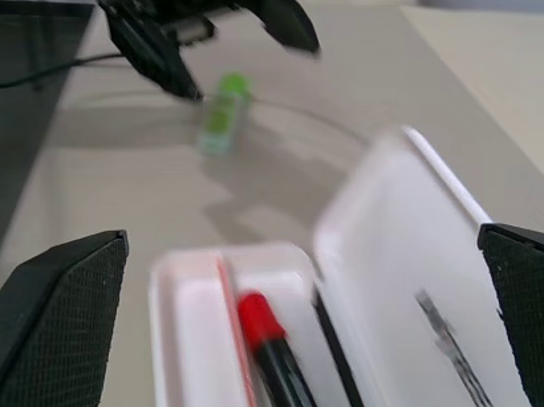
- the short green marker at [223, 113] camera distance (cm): 41.7
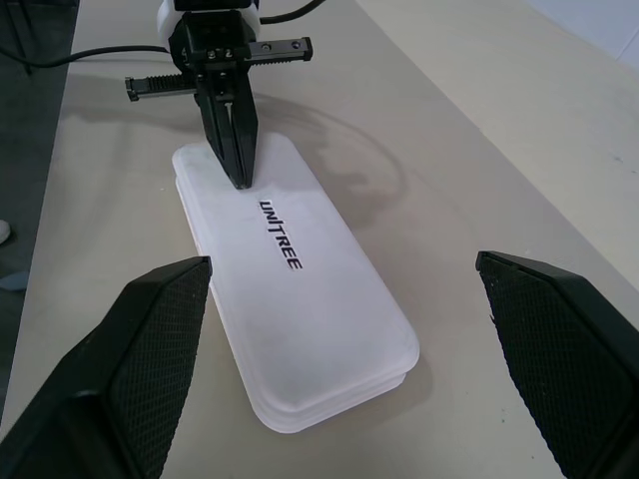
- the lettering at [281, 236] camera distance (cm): 23.5
